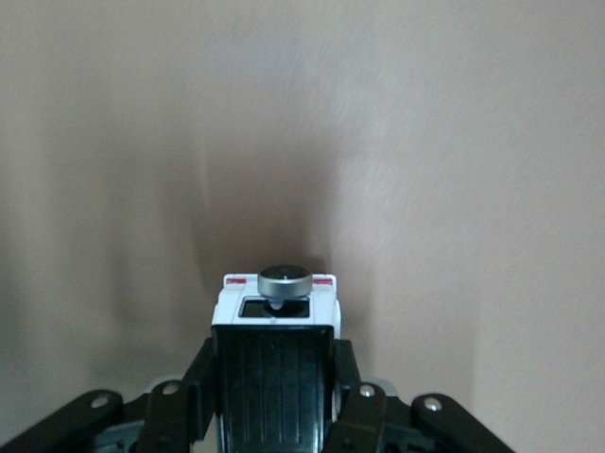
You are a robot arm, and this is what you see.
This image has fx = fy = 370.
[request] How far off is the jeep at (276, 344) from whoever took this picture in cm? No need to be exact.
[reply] Around 13 cm.
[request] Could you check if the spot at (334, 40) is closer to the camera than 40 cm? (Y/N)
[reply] Y.
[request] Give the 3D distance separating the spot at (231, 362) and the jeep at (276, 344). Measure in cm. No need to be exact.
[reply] Around 2 cm.
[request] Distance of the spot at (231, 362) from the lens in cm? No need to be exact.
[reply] Around 13 cm.
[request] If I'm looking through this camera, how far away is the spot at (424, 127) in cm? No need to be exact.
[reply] Around 17 cm.
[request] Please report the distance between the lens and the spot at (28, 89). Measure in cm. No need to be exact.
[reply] Around 16 cm.
